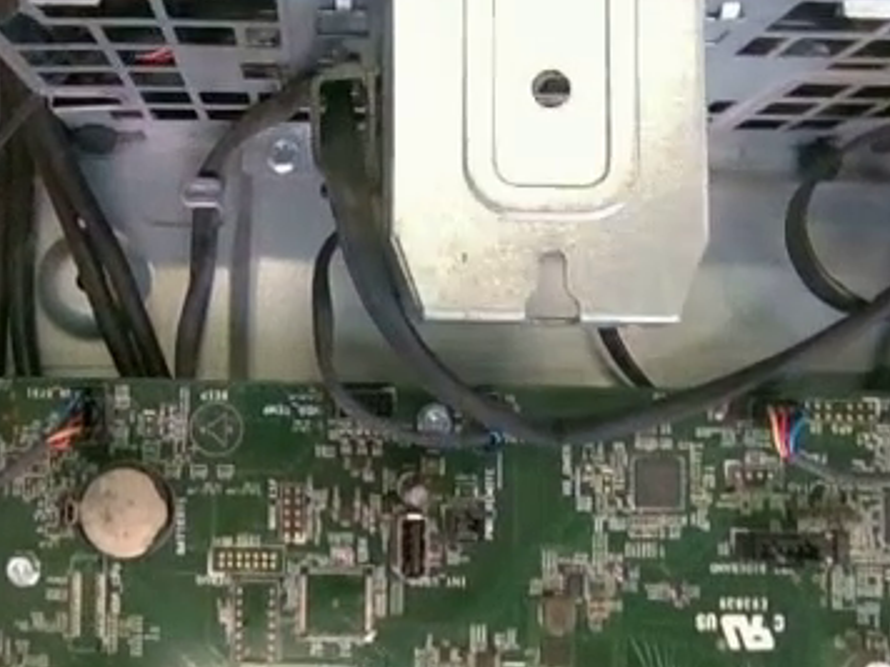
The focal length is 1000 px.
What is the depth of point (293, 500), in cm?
22.9
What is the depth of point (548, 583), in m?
0.228
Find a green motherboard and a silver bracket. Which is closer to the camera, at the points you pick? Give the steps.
Green motherboard: pixel (668, 593), depth: about 22.7 cm
Silver bracket: pixel (546, 68), depth: about 15.2 cm
Compare the depths: 15.2 < 22.7
Closer to the camera: silver bracket
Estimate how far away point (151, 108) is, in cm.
23.0
